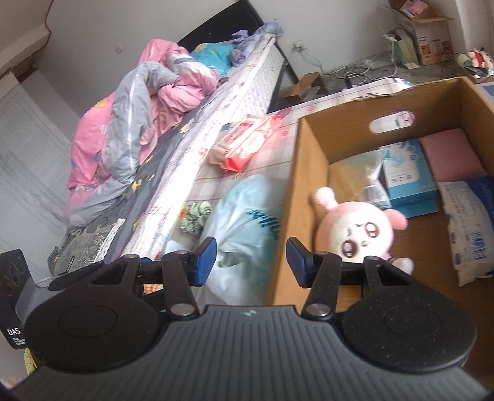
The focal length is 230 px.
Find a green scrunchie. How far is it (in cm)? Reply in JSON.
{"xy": [194, 217], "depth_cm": 51.3}
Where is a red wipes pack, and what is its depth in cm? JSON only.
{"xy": [247, 142], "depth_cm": 56.0}
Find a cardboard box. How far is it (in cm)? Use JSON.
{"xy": [311, 172], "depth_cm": 32.1}
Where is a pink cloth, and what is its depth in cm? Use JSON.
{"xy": [447, 154], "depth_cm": 24.5}
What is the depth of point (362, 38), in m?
1.388
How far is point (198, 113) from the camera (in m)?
0.997
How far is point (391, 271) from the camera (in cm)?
7.0
